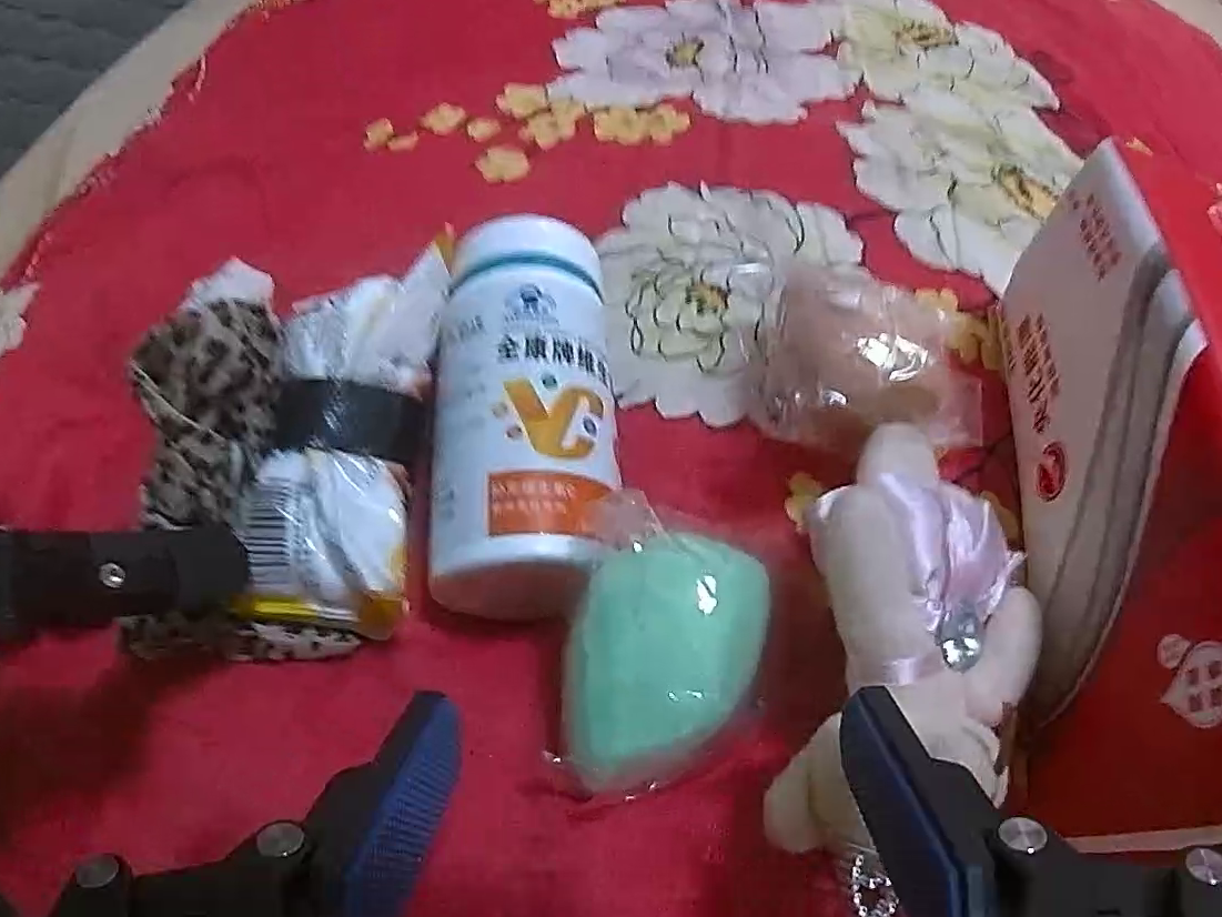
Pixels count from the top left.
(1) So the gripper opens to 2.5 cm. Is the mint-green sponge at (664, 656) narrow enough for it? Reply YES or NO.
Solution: NO.
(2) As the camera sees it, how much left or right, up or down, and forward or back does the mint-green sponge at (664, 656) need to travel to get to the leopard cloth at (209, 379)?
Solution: 12.0 cm left, 6.4 cm up, 2.1 cm forward.
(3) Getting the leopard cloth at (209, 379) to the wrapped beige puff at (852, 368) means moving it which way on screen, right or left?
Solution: Right.
